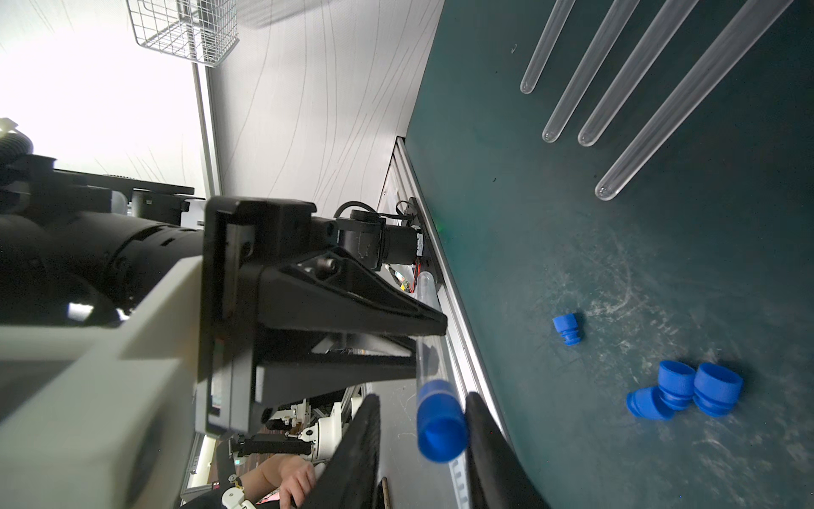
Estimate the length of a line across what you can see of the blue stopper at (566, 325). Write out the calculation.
Physical size ≈ 2.1 cm
Edge pixels: (563, 315), (572, 344)
Apparent size = √((572 − 563)² + (344 − 315)²) = 30 px
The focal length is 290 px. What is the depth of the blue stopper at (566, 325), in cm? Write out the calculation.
Distance = focal length × physical size / apparent size = 290 × 2.1 / 30 = 20.3 cm
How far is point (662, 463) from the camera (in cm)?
16.3
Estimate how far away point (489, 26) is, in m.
0.37
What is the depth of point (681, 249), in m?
0.16
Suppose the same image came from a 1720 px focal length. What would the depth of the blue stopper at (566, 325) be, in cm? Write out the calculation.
Distance = focal length × physical size / apparent size = 1720 × 2.1 / 30 = 120.4 cm
